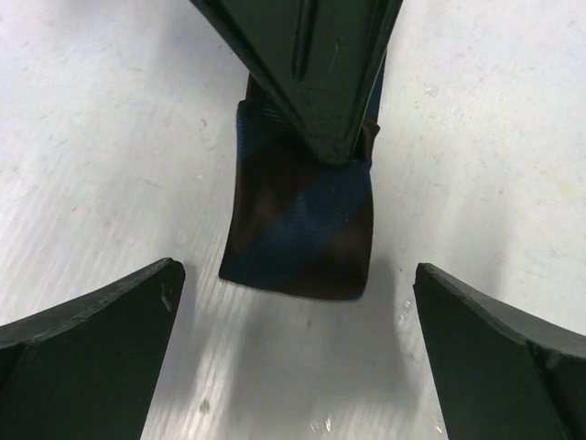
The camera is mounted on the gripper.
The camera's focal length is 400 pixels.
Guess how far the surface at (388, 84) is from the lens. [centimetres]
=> It's 19 cm away.
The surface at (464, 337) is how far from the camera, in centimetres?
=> The camera is 10 cm from the surface at (464, 337).
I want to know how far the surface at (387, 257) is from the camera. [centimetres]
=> 17 cm from the camera.
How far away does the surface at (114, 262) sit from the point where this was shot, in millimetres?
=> Approximately 168 mm.
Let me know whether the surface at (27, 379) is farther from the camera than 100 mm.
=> No.
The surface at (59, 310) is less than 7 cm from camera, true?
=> No.
